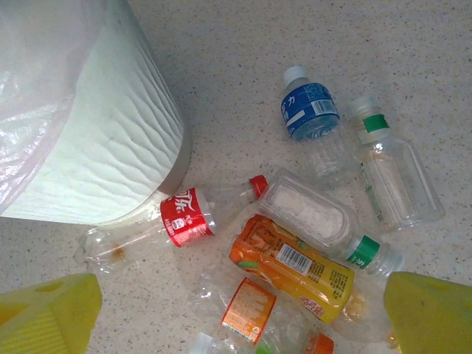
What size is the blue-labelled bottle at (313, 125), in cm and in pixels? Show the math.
True size ≈ 16.2 cm
Edges: (290, 67), (338, 184)
Apparent size = √((338 - 290)² + (184 - 67)²) = 126 px
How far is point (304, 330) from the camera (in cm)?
29.6
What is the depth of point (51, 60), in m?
0.15
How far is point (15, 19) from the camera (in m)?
0.12
